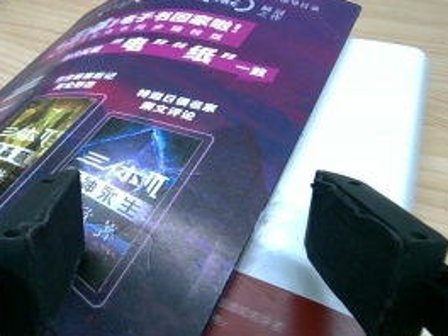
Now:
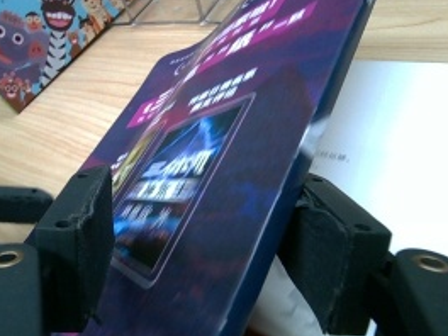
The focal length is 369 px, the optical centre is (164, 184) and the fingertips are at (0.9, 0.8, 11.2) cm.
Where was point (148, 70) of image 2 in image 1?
[77, 21]
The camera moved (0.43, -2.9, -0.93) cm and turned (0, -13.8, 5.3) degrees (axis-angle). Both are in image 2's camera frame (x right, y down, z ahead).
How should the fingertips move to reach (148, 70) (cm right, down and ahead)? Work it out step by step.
In image 1: (77, 21)
Lens distortion: small
Without the rotation = (77, 21) rotated by (0, 13.8, -5.3) degrees = (153, 31)
Shift in y = 31 − 70 = -39 px
Pixels from centre = 31 − 184 = -153 px
Depth = (focal length × move down − pixels from centre × move ahead) ÷ shift = (369 × (-2.9) − (-153) × (-0.93)) ÷ (-39) = (-1070.1 − 142.29) ÷ (-39) = -1212.39 ÷ (-39) = 31.1 cm
Right of the camera = (x − centre x) × depth ÷ focal length = (148 − 164) × 31.1 ÷ 369 = -1.3 cm
Down from the camera = (y − centre y) × depth ÷ focal length = (70 − 184) × 31.1 ÷ 369 = -9.6 cm
Offset = (right, down, depth) − fingertips = (-1.3, -9.6, 31.1) − (0.9, 0.8, 11.2) = (-2.2, -10.4, 19.9) cm
Would closing now pinch that exact spot? no
